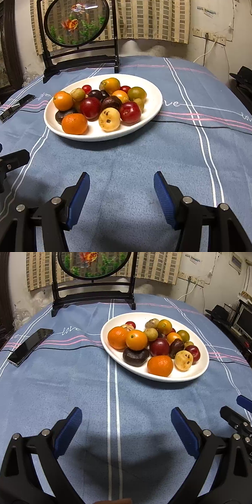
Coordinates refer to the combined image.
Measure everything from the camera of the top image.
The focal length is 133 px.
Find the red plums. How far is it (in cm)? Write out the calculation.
Location: (130, 112)
Opposite edges: (120, 115), (141, 109)
Apparent size = sqrt((141 - 120)^2 + (115 - 109)^2) = 22 px
Physical size: about 3.7 cm
Distance = focal length * physical size / apparent size = 133 * 3.7 / 22 = 22.4 cm
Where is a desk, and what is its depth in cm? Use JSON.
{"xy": [124, 164], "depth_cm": 18.7}
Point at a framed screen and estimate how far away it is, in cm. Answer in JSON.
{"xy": [78, 32], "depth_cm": 40.1}
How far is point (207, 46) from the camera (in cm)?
76.0
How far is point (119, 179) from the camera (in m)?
0.171
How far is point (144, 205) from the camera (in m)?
0.143
